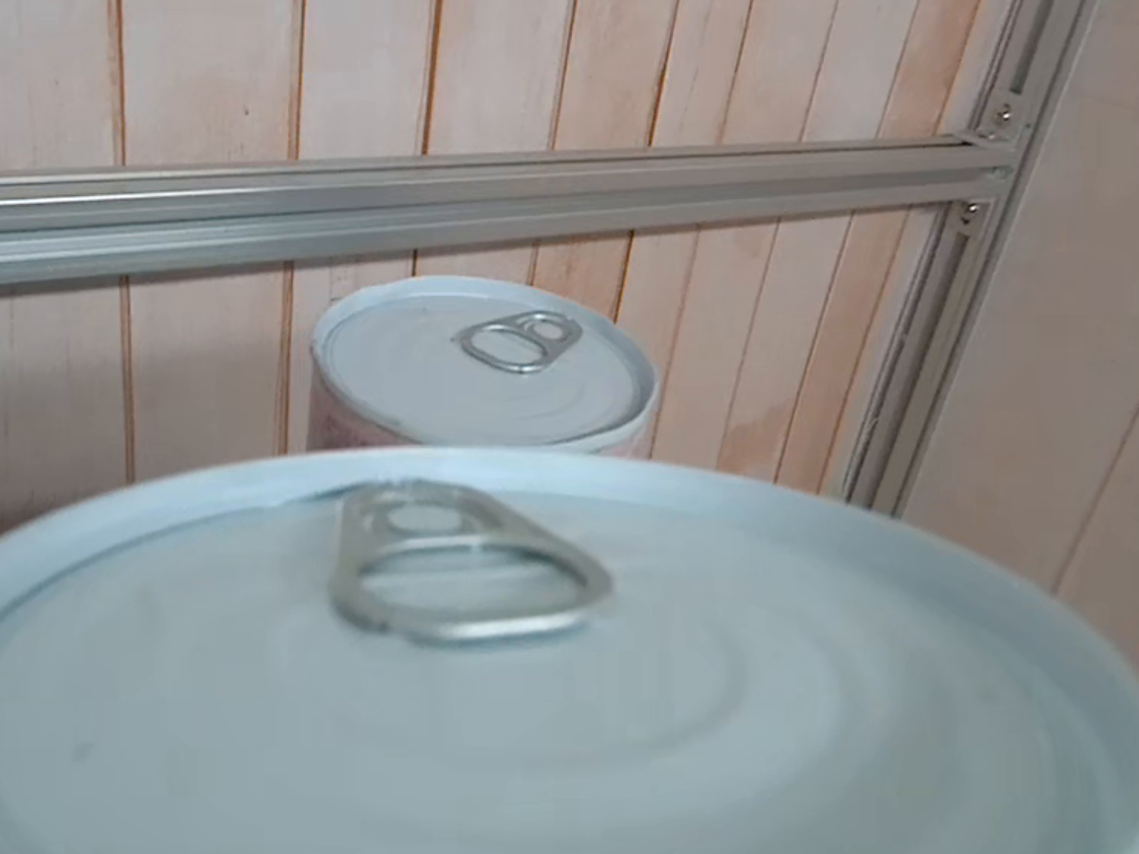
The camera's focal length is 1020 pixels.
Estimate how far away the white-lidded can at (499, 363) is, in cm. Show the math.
Actual size ≈ 7.5 cm
Opposite edges: (313, 362), (653, 365)
Size in the image = √((653 − 313)² + (365 − 362)²) = 340 px
Distance from the camera = focal length × actual size ÷ size in the image = 1020 × 7.5 ÷ 340 = 22.5 cm
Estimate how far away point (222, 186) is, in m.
0.400
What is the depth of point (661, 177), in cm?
50.4
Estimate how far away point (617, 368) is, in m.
0.227
